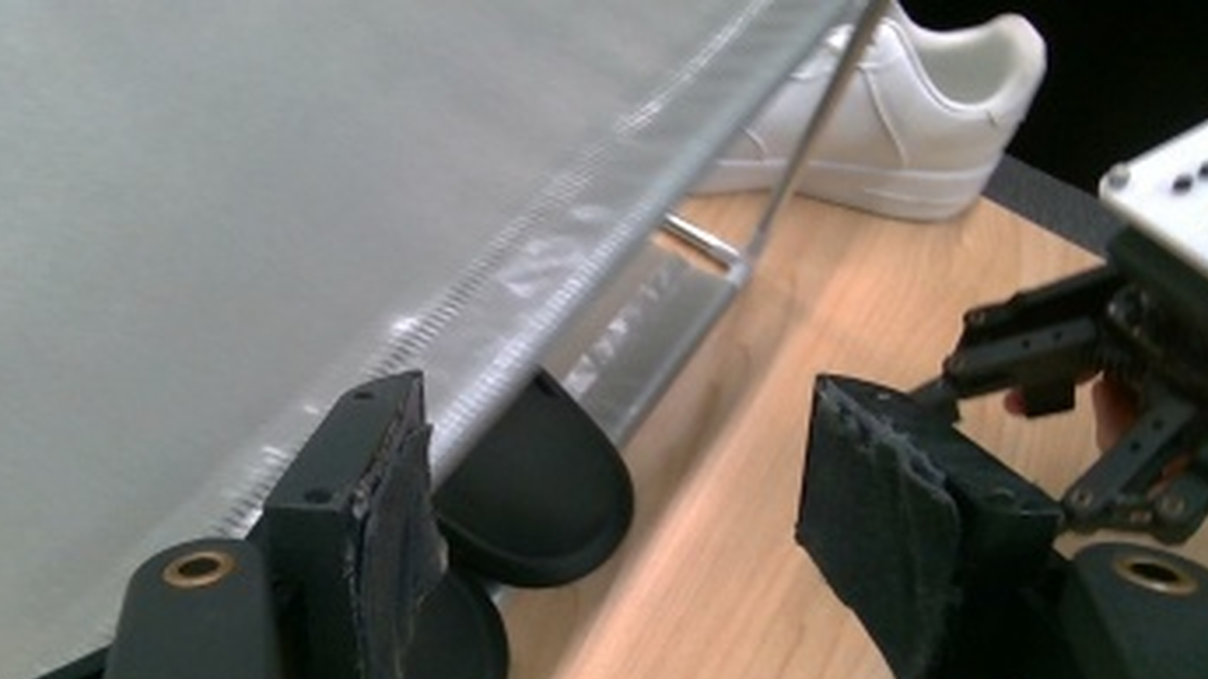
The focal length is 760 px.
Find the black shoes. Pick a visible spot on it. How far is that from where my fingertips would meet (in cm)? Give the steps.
Where the fingertips would meet: pixel (610, 433), depth: about 11.2 cm
Black shoes: pixel (537, 502), depth: about 31.8 cm
Ahead = object depth - fingertip depth = 31.8 - 11.2 = 20.6 cm
Right of the fingertips: about -1.2 cm
Down from the fingertips: about 3.2 cm
Distance = sqrt(ahead^2 + right^2 + down^2) = sqrt(20.6^2 + (-1.2)^2 + 3.2^2) = 20.9 cm
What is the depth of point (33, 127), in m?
0.18
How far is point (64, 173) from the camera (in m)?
0.18
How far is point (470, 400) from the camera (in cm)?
15.3
